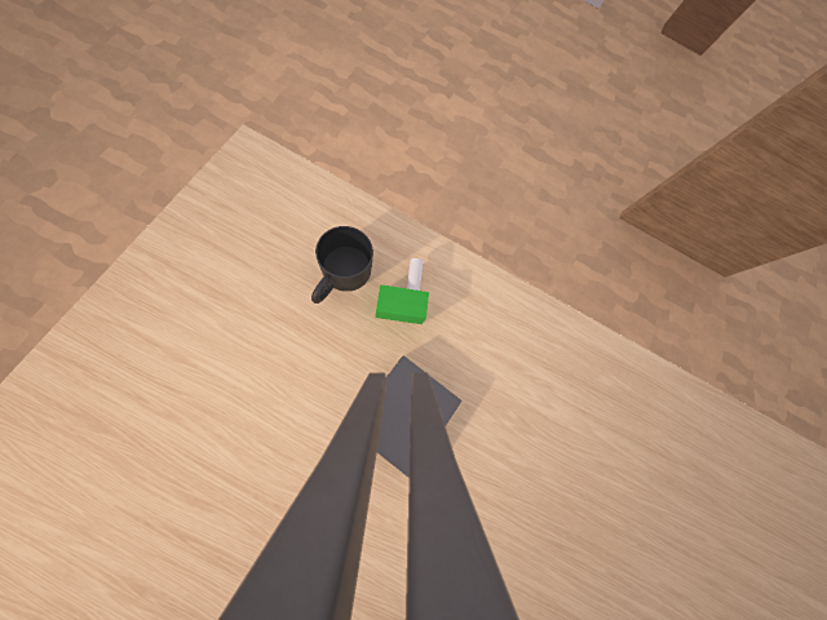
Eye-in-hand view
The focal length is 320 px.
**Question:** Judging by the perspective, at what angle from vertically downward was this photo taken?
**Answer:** 17 degrees

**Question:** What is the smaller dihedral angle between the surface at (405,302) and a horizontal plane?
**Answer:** 0 degrees

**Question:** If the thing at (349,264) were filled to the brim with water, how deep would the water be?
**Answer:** 5.4 centimeters

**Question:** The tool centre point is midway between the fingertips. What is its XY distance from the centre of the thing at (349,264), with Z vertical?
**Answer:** 17.7 centimeters

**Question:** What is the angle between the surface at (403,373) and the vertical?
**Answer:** 90 degrees

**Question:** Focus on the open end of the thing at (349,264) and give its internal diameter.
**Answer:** 6.7 centimeters

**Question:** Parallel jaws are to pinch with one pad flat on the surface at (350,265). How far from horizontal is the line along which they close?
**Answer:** 90 degrees

